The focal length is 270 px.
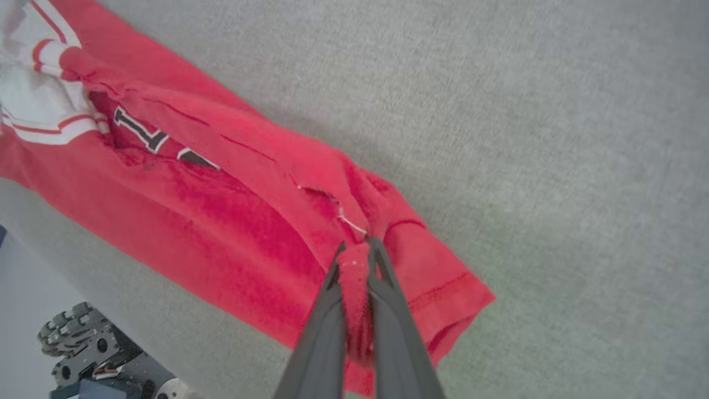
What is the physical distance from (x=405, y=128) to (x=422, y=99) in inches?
0.85

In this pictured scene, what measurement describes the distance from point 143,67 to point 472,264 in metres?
0.272

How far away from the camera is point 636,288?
140mm

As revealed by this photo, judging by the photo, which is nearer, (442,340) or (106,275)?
(442,340)

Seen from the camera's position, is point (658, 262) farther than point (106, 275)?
No

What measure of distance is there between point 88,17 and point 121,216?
18.0 cm

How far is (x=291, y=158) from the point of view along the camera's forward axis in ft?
0.501

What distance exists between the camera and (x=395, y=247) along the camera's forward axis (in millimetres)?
134

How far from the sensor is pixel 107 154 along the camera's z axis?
0.199 metres

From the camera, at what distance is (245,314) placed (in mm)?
176

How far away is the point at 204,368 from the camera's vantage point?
0.652 feet

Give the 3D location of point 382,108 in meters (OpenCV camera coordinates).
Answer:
(0.018, -0.059, 0.174)

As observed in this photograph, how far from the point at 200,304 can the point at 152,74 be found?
17.6 cm

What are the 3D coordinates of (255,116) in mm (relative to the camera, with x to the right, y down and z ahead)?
(-65, -56, 181)

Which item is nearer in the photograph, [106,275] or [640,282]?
[640,282]

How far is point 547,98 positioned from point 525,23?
5.3cm

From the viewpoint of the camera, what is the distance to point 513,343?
0.149 meters

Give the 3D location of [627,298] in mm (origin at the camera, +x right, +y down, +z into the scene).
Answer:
(146, 52, 140)

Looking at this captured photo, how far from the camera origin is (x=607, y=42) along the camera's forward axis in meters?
0.159

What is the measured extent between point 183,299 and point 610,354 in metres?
0.271

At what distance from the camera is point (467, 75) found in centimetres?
16.8
